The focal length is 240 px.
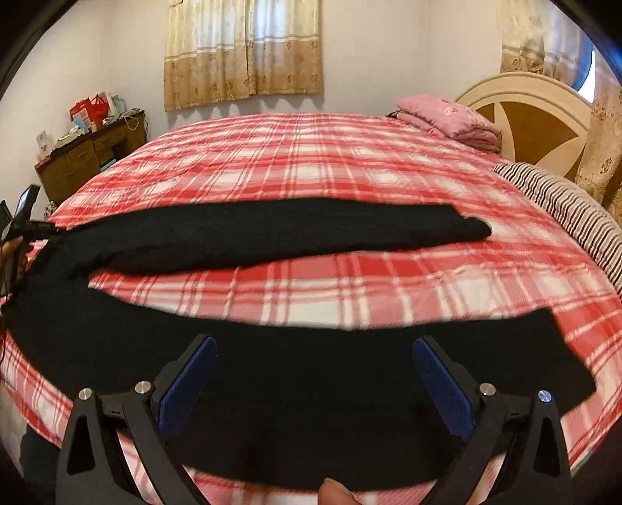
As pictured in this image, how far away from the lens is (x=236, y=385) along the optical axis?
0.147 metres

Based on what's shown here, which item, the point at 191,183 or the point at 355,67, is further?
the point at 355,67

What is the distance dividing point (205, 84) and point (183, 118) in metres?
0.421

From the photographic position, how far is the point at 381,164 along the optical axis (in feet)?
1.610

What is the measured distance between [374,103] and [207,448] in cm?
235.2

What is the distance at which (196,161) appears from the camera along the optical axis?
1.700 feet

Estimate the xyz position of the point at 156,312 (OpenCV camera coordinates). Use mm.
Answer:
(-146, 42, 187)

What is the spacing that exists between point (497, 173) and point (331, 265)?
2.434ft

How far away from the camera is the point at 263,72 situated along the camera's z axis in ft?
4.913

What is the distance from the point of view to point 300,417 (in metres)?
0.132

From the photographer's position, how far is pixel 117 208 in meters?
0.356

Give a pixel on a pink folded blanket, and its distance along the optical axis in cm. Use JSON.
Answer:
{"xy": [446, 116], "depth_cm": 82.1}

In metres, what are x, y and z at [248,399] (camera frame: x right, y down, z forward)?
(-0.043, 0.088, 0.140)

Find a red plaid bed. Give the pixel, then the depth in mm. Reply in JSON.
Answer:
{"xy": [311, 163], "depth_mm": 474}

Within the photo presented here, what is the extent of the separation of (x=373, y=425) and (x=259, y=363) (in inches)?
3.55

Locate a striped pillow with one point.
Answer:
(563, 209)

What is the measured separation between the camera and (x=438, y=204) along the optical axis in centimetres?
35.7

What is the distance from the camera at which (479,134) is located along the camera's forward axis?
0.791m

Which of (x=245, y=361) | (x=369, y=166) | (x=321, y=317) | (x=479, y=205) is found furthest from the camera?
(x=369, y=166)

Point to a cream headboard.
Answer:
(525, 112)

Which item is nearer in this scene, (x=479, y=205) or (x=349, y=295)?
(x=349, y=295)
